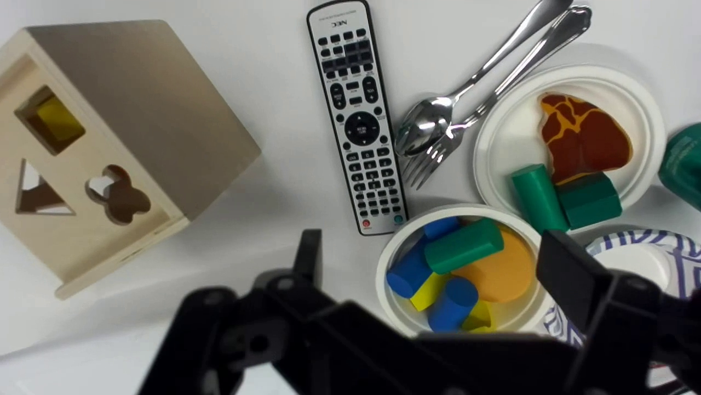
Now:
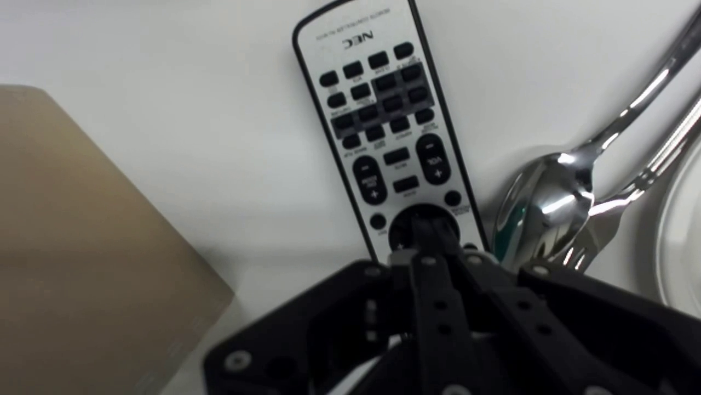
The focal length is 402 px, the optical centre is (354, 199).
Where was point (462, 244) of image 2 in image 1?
[380, 135]
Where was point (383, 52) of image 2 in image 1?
[350, 32]
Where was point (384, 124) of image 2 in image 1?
[348, 68]
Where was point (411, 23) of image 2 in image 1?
[365, 19]
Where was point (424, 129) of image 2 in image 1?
[367, 73]
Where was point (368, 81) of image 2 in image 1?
[342, 45]
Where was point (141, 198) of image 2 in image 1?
[215, 89]
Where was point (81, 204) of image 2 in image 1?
[192, 89]
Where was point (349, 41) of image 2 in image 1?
[335, 24]
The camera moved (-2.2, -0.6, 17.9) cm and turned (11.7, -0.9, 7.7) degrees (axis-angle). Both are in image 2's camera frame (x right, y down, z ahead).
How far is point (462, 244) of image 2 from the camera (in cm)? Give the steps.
Match in image 1: (380, 135)
Lens distortion: small
Without the rotation = (380, 135) rotated by (-11.7, 0.9, -7.7) degrees = (383, 214)
Parallax in x = 383 - 462 = -79 px
Pixels from centre = 383 - 354 = 29 px
Depth = (focal length × move right - pixels from centre × move ahead) / parallax = (402 × (-2.2) - 29 × 17.9) / (-79) = (-884.4 - 519.1) / (-79) = -1403.5 / (-79) = 17.8 cm
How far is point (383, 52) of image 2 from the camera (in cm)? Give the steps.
Match in image 1: (350, 32)
Lens distortion: small
Without the rotation = (350, 32) rotated by (-11.7, 0.9, -7.7) degrees = (341, 123)
Parallax in y = 123 - 52 = 71 px
Pixels from centre = 123 - 199 = -76 px
Depth = (focal length × move down - pixels from centre × move ahead) / parallax = (402 × (-0.6) - (-76) × 17.9) / 71 = (-241.2 - (-1360.4)) / 71 = 1119.2 / 71 = 15.8 cm
